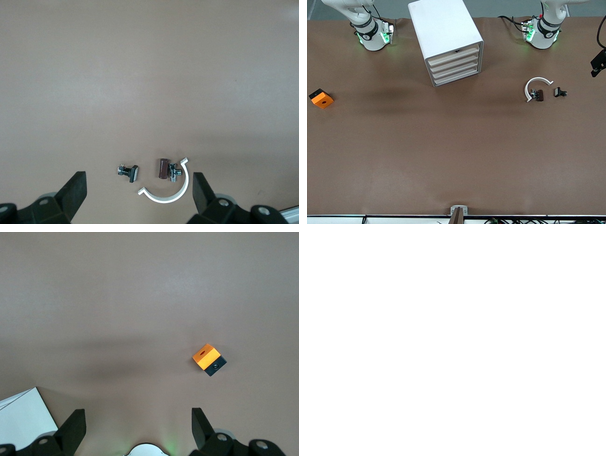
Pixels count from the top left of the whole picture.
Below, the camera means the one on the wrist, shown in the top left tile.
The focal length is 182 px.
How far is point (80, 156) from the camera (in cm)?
62.0
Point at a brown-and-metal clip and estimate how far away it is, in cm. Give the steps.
Location: (162, 168)
Opposite edges: (163, 179), (164, 159)
Size in the image = sqrt((164 - 163)^2 + (179 - 159)^2) = 20 px
Real size ≈ 6.5 cm
Depth = focal length * real size / size in the image = 182 * 6.5 / 20 = 59.1 cm
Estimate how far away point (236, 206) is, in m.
0.11
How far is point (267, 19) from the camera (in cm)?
58.6
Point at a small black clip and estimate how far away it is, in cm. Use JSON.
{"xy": [129, 172], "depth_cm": 59.6}
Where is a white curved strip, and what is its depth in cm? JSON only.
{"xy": [167, 200], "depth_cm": 59.6}
